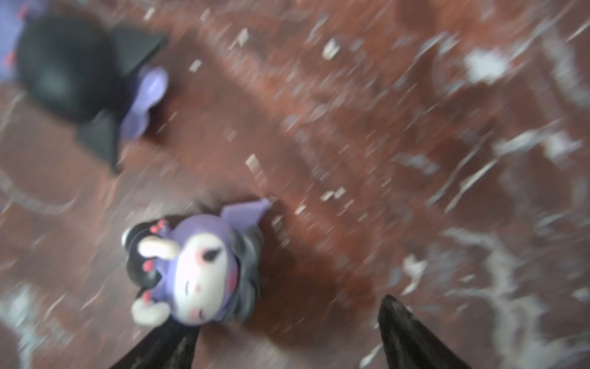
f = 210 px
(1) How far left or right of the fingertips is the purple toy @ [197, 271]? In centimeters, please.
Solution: 3 left
